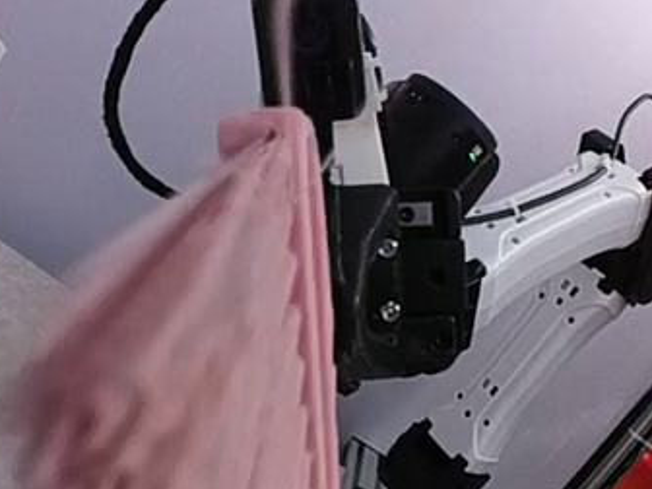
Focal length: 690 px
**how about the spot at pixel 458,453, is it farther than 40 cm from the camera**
Yes.

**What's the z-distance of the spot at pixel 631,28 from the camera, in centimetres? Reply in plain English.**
In camera coordinates, the spot at pixel 631,28 has a depth of 70.0 cm.

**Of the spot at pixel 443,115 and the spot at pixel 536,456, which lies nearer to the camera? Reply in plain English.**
The spot at pixel 443,115 and the spot at pixel 536,456 differ in depth, and the closer of them is the spot at pixel 443,115.

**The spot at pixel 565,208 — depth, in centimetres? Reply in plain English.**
The spot at pixel 565,208 has a depth from the camera of 43.1 cm.

